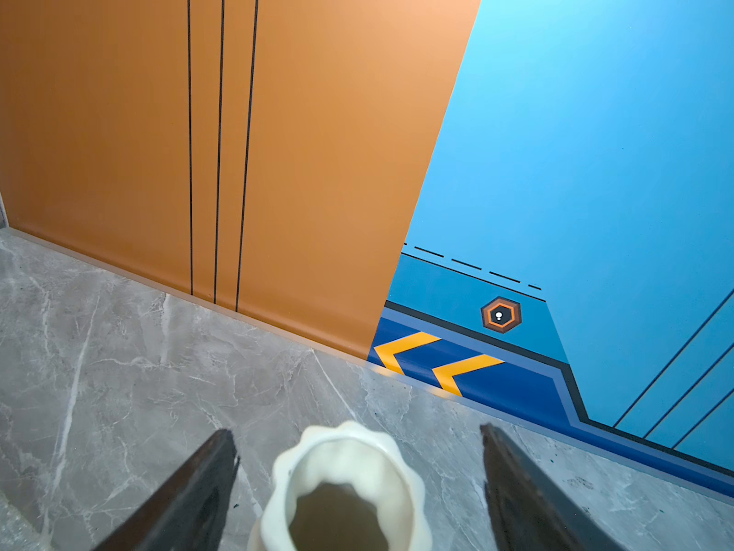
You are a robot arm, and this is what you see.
[request] From this vantage point, how far off is the point at (509, 190) in m? Digits only.
[reply] 0.314
[request] Can you tell if the point at (638, 323) is closer to the camera than the point at (83, 403)?
[reply] no
[request] What depth would a depth sensor at the camera report for the point at (273, 441) in m? Digits only.
[reply] 0.292
[request] Which is the far one, the point at (614, 130) or the point at (208, 486)?
[reply] point at (614, 130)
[request] Estimate how far from the lens the point at (245, 471) is. In m, please. Digits only.
[reply] 0.264
